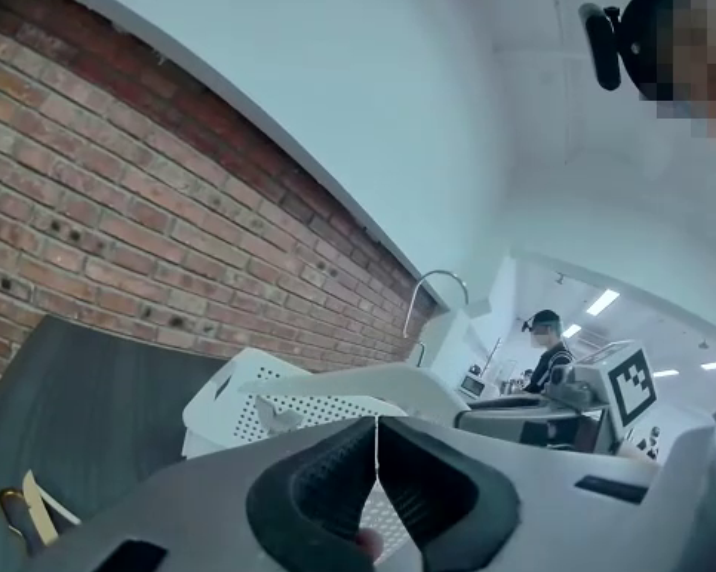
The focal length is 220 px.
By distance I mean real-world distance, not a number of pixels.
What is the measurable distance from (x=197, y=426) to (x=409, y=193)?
0.960 meters

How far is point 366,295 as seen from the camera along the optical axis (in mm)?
1111

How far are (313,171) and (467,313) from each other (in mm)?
1567

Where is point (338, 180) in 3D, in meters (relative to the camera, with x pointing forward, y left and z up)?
(0.653, 0.061, 0.322)

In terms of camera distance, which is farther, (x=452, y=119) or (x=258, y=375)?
(x=452, y=119)

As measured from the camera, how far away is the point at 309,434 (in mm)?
82

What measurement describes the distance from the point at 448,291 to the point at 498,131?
50.81 inches

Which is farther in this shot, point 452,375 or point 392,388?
point 452,375

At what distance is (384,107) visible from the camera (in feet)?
2.168

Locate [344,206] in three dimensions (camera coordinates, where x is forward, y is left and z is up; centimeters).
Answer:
(86.2, 5.4, 31.2)

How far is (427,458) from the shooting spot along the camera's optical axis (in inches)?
2.58

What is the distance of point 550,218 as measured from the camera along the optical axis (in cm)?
148.6

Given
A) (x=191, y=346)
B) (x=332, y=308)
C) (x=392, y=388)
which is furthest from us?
(x=332, y=308)

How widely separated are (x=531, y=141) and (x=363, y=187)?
2116mm

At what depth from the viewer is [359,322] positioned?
1.130 m

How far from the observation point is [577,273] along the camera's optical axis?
1.315 metres

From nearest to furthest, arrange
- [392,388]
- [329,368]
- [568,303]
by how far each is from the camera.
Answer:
[392,388]
[329,368]
[568,303]

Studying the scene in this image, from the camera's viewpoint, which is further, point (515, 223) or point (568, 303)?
point (568, 303)

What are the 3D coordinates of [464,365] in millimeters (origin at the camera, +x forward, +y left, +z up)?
(2496, -1331, -983)

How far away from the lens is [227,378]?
0.279 metres

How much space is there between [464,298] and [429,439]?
67.76 inches

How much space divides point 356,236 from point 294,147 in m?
0.454

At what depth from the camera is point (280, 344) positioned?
33.03 inches
